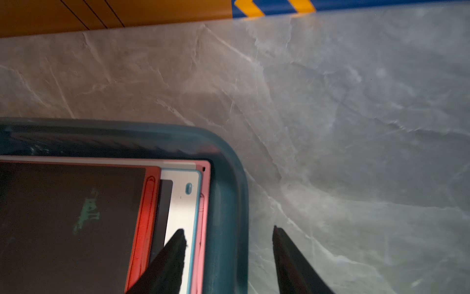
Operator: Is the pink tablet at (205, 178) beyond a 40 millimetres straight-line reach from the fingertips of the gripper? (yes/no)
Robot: yes
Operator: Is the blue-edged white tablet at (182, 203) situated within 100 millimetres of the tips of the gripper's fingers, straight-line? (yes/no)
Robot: yes
